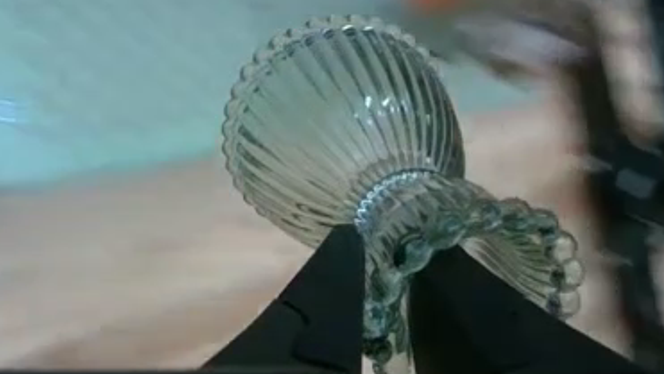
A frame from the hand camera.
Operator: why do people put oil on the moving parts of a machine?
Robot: oil cuts down friction so the parts move smoothly and wear out more slowly.
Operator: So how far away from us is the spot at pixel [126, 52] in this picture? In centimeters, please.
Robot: 41.1
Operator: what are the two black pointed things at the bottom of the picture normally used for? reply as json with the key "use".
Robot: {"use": "gripping and holding objects"}
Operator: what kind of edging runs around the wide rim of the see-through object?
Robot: it has a scalloped edge made of little rounded beads.
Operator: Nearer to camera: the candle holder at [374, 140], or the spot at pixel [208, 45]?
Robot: candle holder at [374, 140]
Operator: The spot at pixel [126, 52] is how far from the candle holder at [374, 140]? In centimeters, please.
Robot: 32.3
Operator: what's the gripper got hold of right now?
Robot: it's holding a clear ribbed glass piece by its narrow middle.
